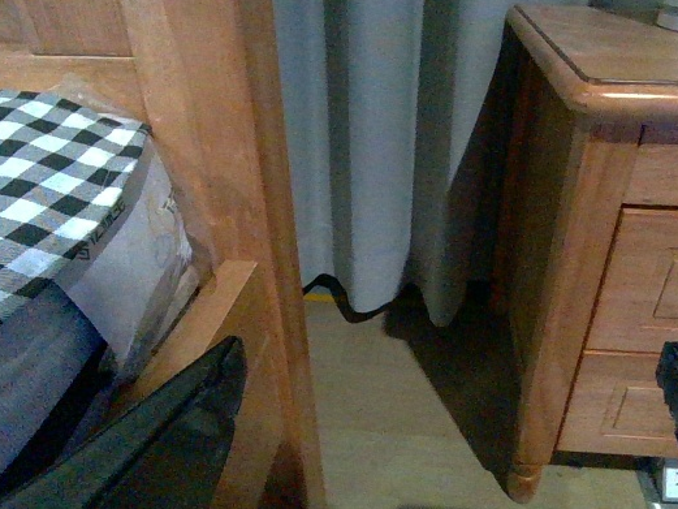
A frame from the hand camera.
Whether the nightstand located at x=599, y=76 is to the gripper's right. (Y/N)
Y.
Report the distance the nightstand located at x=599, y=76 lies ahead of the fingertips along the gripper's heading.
That'd be 27.2 cm.
